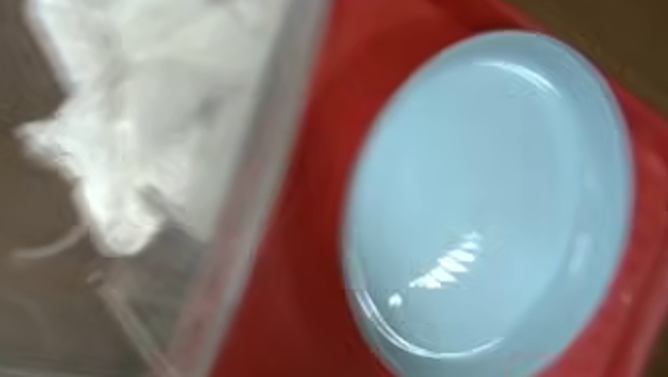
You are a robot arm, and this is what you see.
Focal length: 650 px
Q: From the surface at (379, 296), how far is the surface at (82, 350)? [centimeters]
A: ~14 cm
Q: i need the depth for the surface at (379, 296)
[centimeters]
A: ~33 cm
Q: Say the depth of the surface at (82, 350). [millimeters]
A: ~258 mm
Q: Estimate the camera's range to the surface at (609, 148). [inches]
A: ~15 in
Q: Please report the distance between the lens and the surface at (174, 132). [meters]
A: ~0.19 m
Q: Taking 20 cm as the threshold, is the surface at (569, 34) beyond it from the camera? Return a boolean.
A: True
